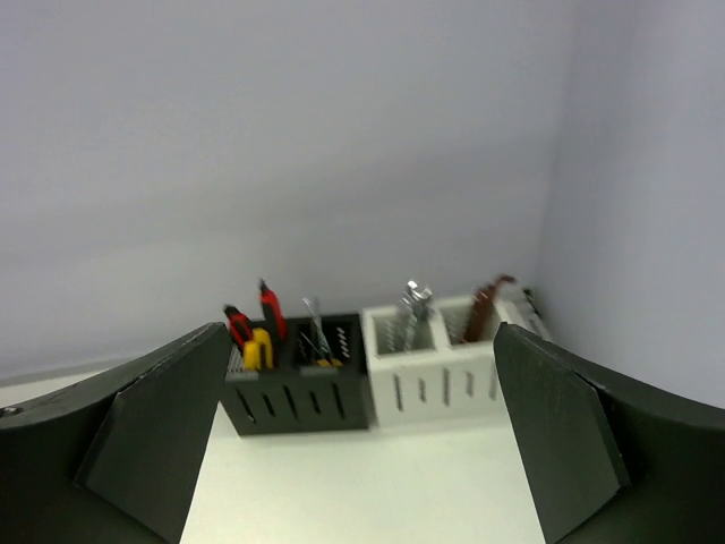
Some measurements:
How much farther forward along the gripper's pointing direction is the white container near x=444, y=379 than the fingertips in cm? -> 18.2 cm
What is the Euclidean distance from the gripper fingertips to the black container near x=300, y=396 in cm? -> 44.1 cm
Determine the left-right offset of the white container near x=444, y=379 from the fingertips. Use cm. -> right: 10.6 cm
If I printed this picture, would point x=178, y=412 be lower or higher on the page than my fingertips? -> lower
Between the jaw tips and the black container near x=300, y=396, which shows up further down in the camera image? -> the black container near x=300, y=396
